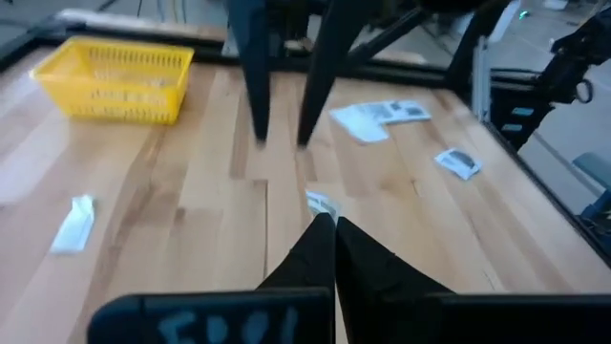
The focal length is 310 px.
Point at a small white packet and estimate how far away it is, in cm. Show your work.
Position in the image: (318, 203)
Endpoints: (308, 199), (339, 213)
Size in the image = √((339 - 308)² + (213 - 199)²) = 34 px
Real size ≈ 3.6 cm
Depth = focal length · real size / size in the image = 310 · 3.6 / 34 = 32.8 cm
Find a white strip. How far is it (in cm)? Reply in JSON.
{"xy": [74, 225], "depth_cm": 26.6}
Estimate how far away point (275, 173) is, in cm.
35.5
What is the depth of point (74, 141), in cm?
34.1
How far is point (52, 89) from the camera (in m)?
0.34
